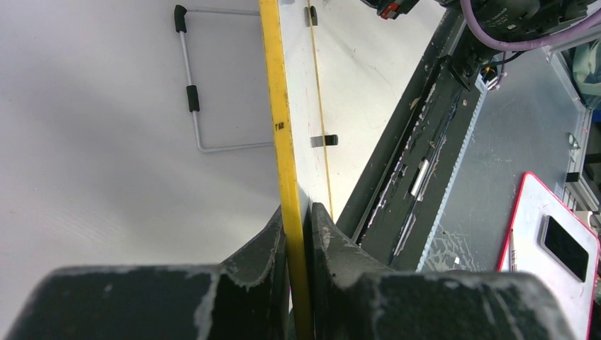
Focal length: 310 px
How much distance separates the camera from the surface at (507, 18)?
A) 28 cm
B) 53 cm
A
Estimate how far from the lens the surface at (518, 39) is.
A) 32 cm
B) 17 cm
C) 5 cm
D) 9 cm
A
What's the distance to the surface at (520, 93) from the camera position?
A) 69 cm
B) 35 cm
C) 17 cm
A
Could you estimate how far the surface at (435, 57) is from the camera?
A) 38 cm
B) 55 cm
B
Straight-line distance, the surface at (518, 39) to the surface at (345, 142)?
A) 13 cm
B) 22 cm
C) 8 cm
B
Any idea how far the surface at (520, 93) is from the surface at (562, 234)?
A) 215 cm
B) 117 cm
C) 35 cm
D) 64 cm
C
